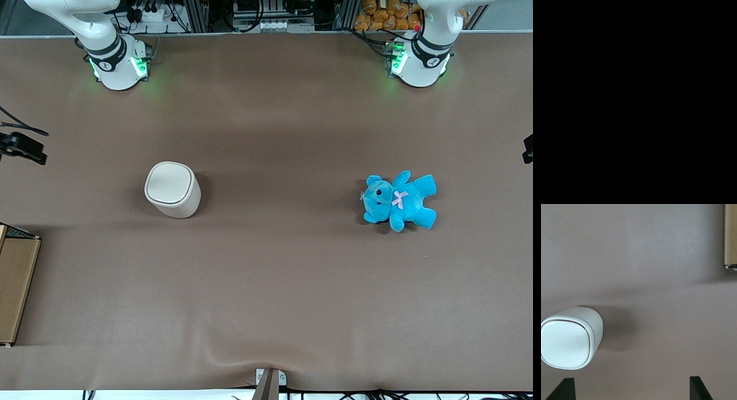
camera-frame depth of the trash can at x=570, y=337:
17.2 in.
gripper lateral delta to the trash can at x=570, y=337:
Left: 6.4 in.
